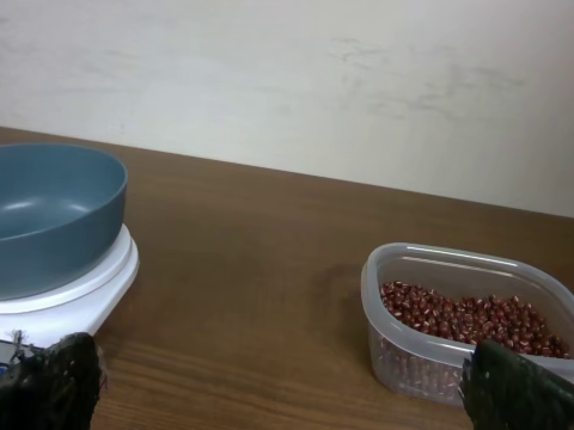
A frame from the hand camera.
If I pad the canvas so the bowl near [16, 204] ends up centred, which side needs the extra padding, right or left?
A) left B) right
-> A) left
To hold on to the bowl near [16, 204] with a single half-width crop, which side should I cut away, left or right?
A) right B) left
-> A) right
